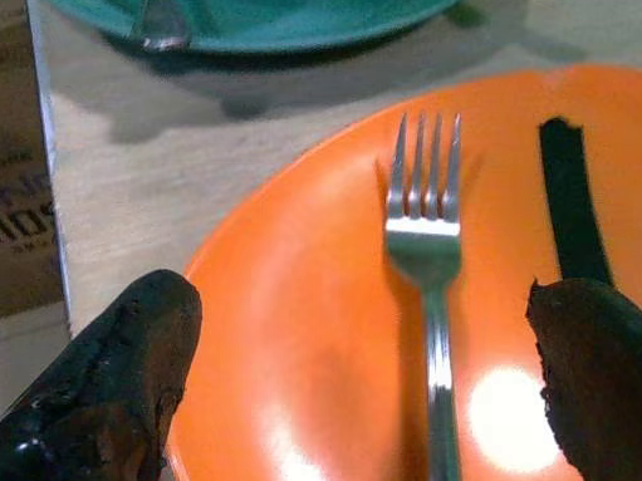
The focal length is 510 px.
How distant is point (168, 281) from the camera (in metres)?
0.09

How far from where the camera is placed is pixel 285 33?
0.21 metres

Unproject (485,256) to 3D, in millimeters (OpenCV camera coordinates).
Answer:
(50, 5, 153)

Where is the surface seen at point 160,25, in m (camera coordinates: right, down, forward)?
(-0.058, -0.078, 0.186)

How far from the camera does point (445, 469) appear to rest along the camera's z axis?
0.387 feet

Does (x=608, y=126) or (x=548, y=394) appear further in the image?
(x=608, y=126)

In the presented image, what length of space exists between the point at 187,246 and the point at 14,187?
1.986 ft

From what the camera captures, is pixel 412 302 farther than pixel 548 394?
Yes

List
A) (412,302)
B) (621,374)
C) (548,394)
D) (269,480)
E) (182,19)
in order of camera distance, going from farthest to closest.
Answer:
(182,19)
(412,302)
(269,480)
(548,394)
(621,374)

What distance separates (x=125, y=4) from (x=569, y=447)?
0.716ft

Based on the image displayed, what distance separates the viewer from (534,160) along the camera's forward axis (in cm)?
17.1

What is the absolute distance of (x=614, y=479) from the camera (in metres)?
0.07

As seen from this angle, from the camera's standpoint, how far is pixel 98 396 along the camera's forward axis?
0.06 meters

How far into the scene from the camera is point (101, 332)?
0.239 ft

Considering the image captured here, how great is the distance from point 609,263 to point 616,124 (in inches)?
2.13

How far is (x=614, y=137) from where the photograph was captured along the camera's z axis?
17.3 cm

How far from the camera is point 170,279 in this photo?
9.3 cm

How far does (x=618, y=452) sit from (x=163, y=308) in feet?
0.24

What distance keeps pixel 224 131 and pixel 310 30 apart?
59 millimetres

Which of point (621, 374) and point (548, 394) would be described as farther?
point (548, 394)

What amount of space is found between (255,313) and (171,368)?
0.186 feet

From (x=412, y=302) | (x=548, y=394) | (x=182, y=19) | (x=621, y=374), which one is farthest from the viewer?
(x=182, y=19)

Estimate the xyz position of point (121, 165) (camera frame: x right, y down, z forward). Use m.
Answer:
(-0.070, -0.026, 0.179)
